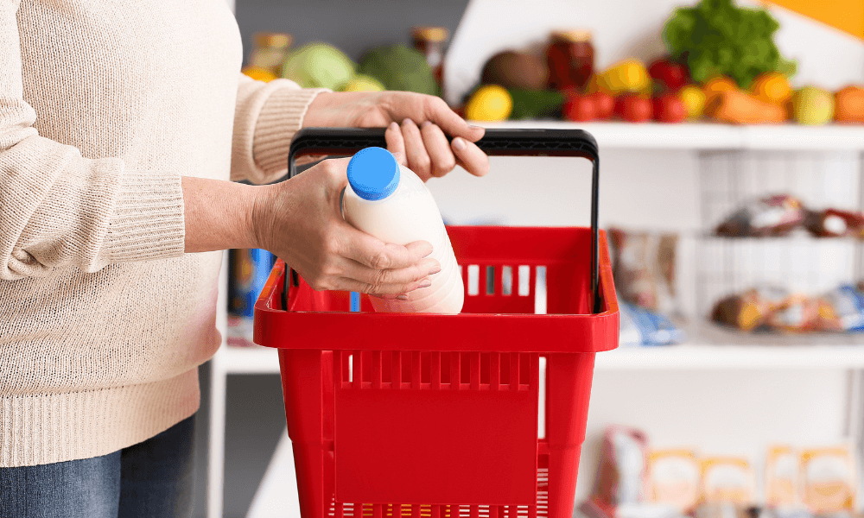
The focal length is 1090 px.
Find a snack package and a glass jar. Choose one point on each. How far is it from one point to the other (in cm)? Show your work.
Snack package: at (644, 268), depth ≈ 215.1 cm
Glass jar: at (432, 47), depth ≈ 208.2 cm
Difference in the image plane ≈ 59.5 cm
Depth difference = 215.1 - 208.2 = 6.9 cm
Straight-line distance = √(difference in the image plane² + depth difference²) = √(59.5² + 6.9²) = 59.9 cm
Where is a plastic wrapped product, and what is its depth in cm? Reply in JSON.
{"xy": [764, 217], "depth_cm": 205.5}
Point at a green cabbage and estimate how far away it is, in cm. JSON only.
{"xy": [399, 69], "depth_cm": 200.3}
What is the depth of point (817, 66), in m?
2.277
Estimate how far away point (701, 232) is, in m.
2.237
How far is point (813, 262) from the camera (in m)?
2.311
